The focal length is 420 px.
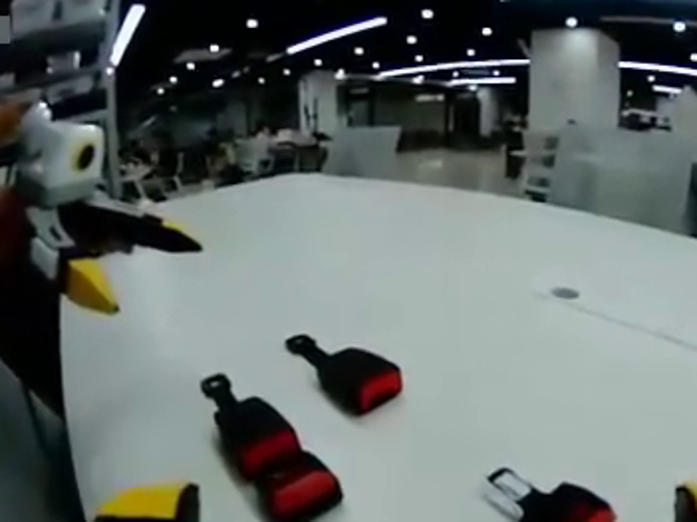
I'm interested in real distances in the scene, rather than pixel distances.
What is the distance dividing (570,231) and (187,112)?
21.354ft

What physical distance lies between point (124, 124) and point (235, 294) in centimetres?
650.3

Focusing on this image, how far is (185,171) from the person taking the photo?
5191mm

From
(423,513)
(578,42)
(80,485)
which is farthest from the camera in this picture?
(578,42)

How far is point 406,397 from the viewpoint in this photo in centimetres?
35.0

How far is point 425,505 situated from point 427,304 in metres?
0.313

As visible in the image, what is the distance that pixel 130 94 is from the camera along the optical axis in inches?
219.90

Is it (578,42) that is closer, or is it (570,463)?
(570,463)

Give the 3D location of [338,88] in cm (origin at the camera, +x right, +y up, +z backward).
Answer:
(-23.8, 276.6, -634.3)

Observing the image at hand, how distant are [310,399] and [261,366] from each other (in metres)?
0.084

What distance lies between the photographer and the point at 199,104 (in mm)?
6114

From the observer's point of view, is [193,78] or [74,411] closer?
[74,411]

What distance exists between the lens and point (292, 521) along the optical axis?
0.223m

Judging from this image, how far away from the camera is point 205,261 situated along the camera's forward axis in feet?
2.565

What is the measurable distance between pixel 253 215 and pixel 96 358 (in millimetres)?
734

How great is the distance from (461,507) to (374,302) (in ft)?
1.093

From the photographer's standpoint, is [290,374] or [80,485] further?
[290,374]

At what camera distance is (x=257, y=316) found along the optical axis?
53.2 cm

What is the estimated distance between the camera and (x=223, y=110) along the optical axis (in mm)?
6258

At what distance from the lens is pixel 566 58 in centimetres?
438.0

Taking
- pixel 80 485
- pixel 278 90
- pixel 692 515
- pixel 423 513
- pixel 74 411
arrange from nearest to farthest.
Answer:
1. pixel 692 515
2. pixel 423 513
3. pixel 80 485
4. pixel 74 411
5. pixel 278 90

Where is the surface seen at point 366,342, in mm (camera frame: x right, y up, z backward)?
(19, -88, -450)

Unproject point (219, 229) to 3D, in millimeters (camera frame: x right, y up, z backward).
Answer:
(-330, 85, -1033)
